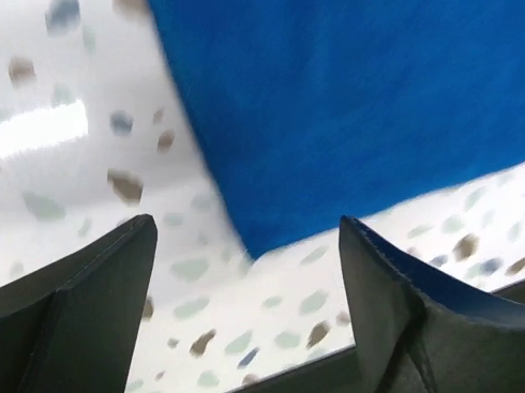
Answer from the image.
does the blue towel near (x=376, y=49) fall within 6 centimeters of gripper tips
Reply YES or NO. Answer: NO
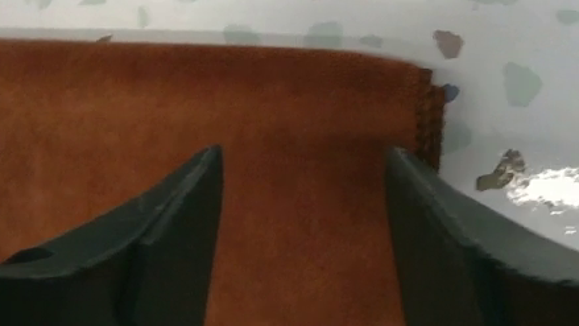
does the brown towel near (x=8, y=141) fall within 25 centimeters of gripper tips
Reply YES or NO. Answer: YES
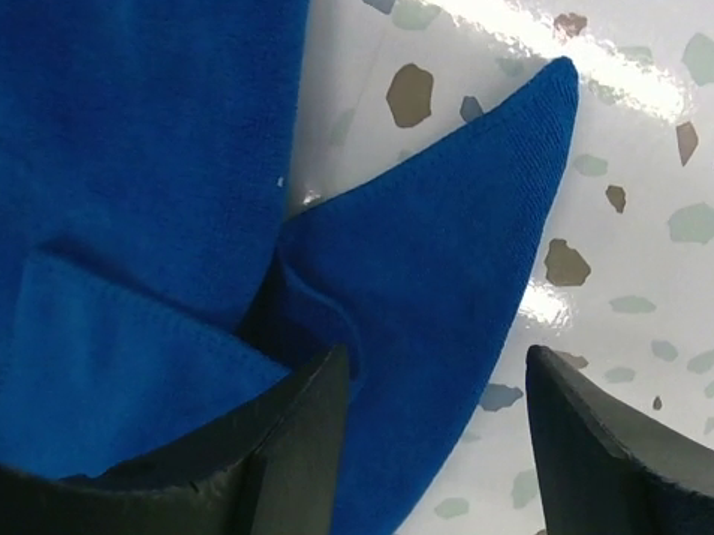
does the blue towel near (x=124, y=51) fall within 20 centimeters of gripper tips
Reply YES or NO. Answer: YES
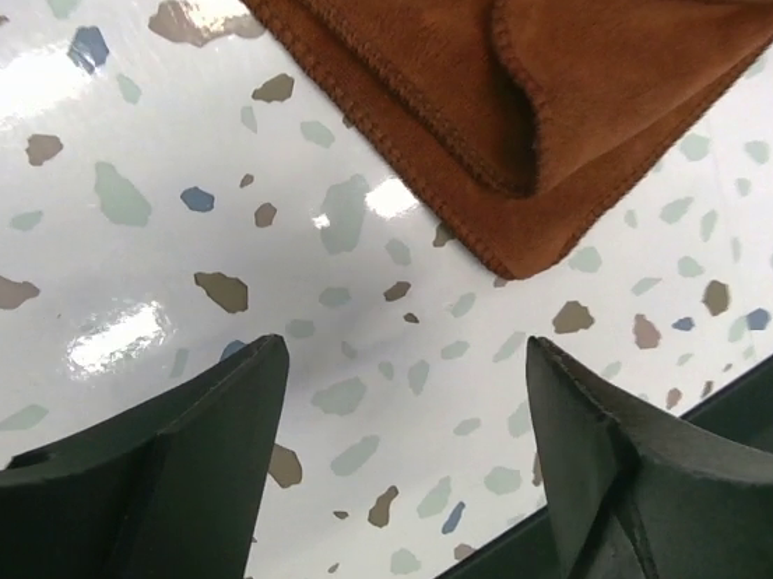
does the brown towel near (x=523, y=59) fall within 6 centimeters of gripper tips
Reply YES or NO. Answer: NO
